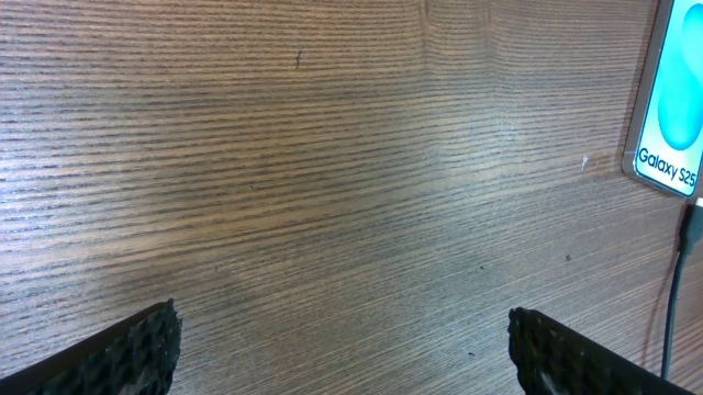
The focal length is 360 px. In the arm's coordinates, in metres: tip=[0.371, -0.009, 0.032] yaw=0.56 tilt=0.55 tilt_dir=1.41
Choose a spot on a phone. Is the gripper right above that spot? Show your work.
Phone: at (662, 157)
Where the gripper would land: (303, 278)
Error right in the picture ≈ 0.230 m
Error up in the picture ≈ 0.055 m
Picture right, in the arm's axes = (cos(yaw), sin(yaw)) = (cos(0.56), sin(0.56)) = (0.847, 0.531)
Picture up, in the arm's axes = (-sin(yaw), cos(yaw)) = (-0.531, 0.847)
Move = error right · picture right + error up · picture up = 0.230 · (0.847, 0.531) + 0.055 · (-0.531, 0.847) = (0.166, 0.169) m
New position = tip + move = (0.371, -0.009) + (0.166, 0.169) = (0.537, 0.160) m
Distance to move = √(0.166² + 0.169²) = 0.237 m
Lined up (within 0.02 m)? 0.237 ≥ 0.02, so no
